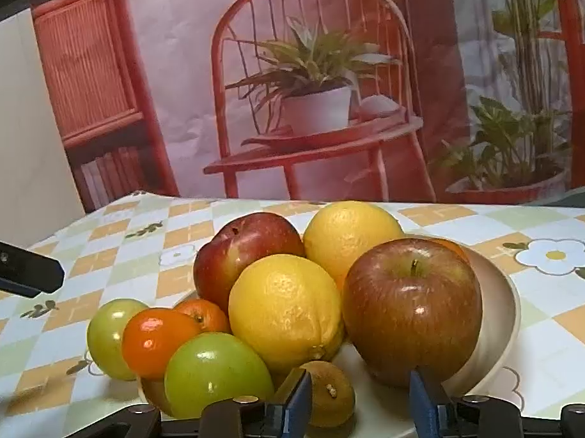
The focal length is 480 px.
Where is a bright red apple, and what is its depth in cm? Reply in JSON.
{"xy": [413, 299], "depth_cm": 18.2}
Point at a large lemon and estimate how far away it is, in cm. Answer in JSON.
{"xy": [285, 302], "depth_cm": 20.5}
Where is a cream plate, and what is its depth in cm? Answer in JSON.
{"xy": [370, 423], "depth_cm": 19.5}
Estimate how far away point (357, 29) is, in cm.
86.2
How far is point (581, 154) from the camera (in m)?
1.101
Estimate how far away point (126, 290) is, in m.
0.370
